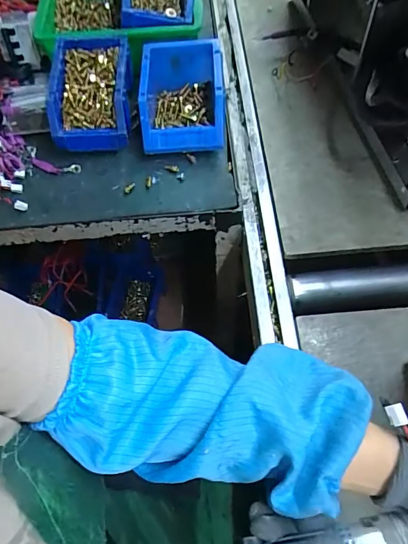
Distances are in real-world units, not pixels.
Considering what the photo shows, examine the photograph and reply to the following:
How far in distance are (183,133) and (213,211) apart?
0.114m

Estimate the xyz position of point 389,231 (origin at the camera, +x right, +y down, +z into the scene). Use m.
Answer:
(0.232, -0.050, 0.522)

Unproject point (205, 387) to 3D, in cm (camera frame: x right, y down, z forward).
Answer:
(0.1, 8.1, 27.8)

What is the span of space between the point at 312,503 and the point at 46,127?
591mm

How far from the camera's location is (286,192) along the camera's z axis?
56.6cm

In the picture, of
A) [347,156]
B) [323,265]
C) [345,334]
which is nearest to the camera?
[345,334]

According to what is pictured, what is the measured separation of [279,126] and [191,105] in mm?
138

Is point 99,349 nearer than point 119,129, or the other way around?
point 99,349

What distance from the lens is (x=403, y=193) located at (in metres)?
0.523

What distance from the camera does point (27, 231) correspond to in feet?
1.727

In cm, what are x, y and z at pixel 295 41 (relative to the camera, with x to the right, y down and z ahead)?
(15.1, -38.2, 70.8)

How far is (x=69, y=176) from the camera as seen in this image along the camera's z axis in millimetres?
565

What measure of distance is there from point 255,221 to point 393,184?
0.180 meters

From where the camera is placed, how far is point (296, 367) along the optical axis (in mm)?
315

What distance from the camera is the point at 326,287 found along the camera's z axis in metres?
0.510

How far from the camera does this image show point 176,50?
1.938 ft

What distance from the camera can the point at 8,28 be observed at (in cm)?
63.0

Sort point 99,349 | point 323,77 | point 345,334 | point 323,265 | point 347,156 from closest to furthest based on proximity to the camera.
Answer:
point 99,349 → point 345,334 → point 323,265 → point 347,156 → point 323,77

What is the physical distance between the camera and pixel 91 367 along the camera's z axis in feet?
0.827

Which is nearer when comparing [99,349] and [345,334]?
[99,349]

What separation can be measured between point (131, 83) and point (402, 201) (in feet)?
1.407

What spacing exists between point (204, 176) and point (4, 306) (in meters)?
0.372
